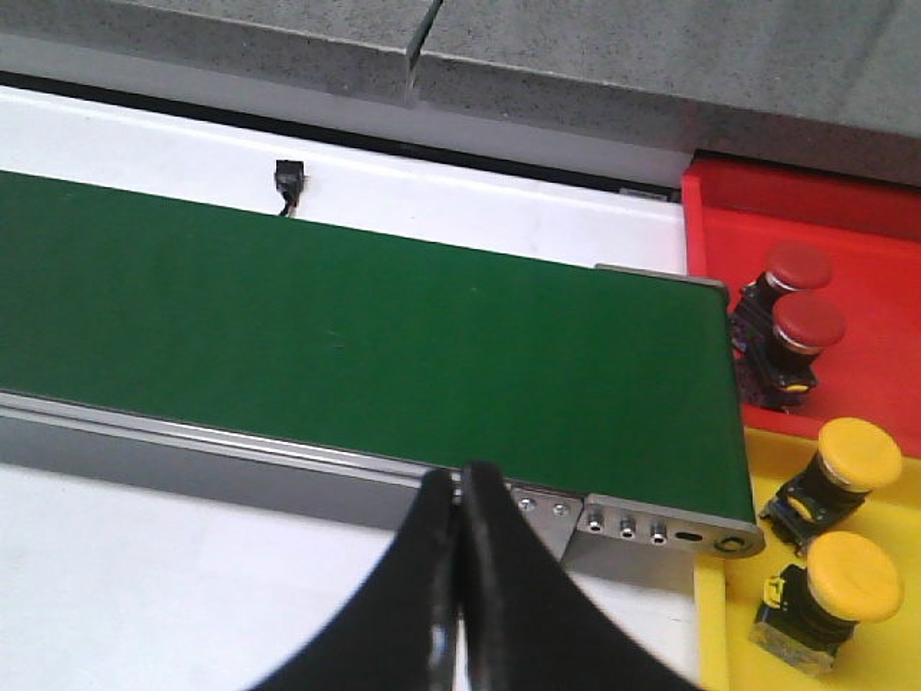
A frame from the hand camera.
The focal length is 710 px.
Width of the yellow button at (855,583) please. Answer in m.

0.036 metres wide.

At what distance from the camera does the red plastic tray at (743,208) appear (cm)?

About 56.1 centimetres.

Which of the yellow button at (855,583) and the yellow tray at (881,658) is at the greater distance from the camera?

That would be the yellow tray.

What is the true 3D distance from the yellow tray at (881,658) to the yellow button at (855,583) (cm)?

Somewhere around 9.0 centimetres.

